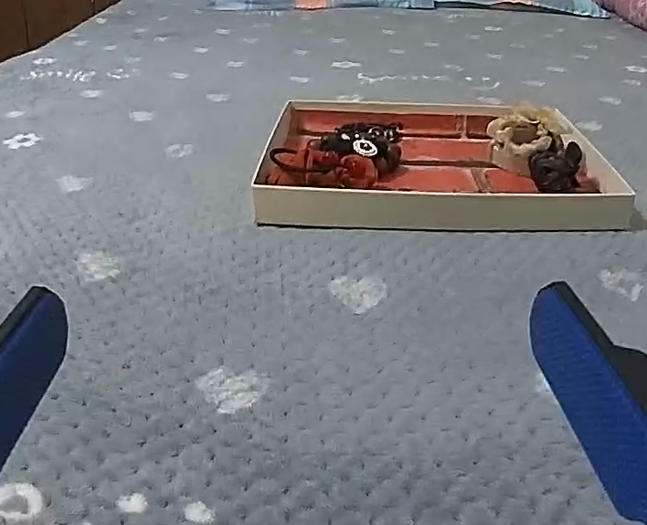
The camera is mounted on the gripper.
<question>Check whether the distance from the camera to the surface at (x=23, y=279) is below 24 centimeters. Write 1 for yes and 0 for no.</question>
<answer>0</answer>
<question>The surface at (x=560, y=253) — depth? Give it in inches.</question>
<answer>Roughly 16.8 inches</answer>
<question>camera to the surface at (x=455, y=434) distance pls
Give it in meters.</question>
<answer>Roughly 0.282 meters</answer>
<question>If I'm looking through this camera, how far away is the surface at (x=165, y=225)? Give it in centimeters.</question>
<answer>Roughly 45.7 centimeters</answer>
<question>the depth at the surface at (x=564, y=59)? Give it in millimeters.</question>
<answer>Roughly 1030 millimeters</answer>
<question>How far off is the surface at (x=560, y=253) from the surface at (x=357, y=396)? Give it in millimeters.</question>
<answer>Roughly 220 millimeters</answer>
